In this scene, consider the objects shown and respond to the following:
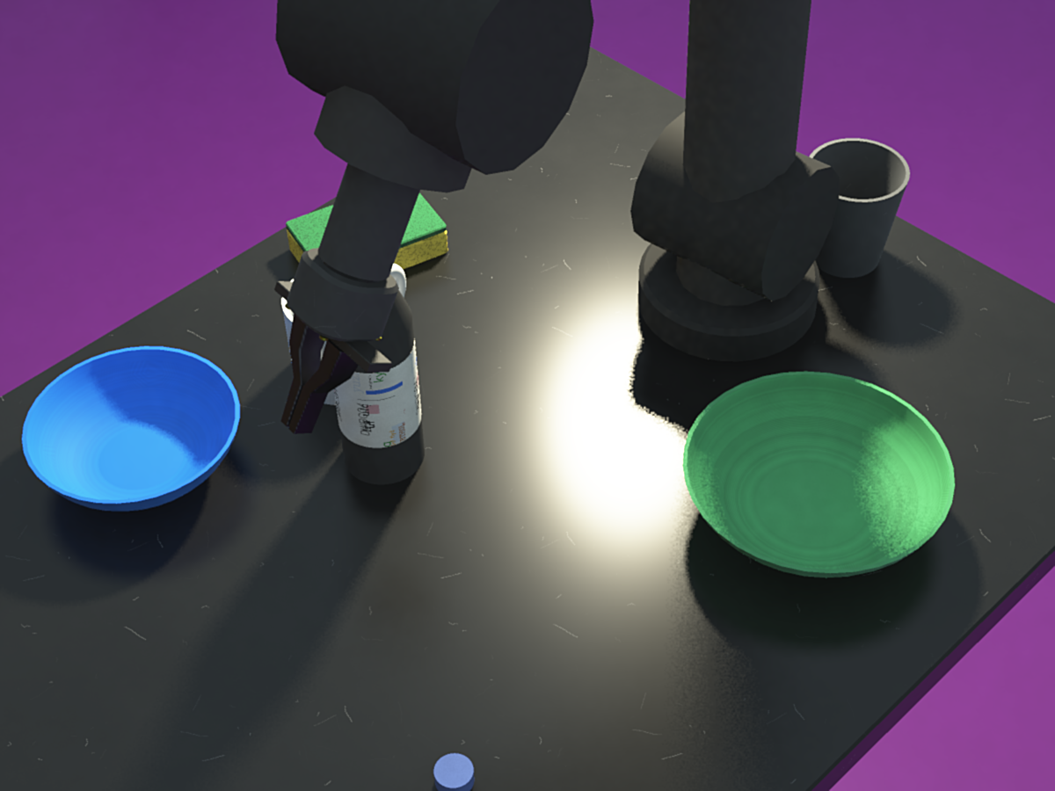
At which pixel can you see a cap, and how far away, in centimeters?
(454,773), 106.1 centimeters

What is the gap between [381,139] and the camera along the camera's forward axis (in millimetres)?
841

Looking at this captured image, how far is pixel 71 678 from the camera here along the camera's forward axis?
1.130m

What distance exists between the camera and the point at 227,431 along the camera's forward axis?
125.0cm

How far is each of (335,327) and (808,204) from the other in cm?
48.8

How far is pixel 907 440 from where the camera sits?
122.9 cm

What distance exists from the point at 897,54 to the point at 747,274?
202.1 centimetres

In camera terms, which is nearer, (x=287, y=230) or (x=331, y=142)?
(x=331, y=142)

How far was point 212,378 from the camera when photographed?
127.5 centimetres

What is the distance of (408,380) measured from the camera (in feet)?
3.891

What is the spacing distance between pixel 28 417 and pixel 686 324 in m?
0.495

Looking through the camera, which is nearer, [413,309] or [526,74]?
[526,74]

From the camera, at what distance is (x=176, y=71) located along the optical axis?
314.0cm

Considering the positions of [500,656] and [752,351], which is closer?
[500,656]

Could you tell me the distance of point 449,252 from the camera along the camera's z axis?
1.422 meters

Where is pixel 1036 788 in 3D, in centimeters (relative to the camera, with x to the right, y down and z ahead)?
(61.7, 47.6, 206.3)

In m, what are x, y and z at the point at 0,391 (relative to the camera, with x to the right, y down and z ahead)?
(-0.795, -0.006, 2.570)

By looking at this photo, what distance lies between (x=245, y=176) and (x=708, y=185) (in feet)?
5.905

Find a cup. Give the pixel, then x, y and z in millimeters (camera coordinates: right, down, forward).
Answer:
[861, 219], at (261, -138, 1334)
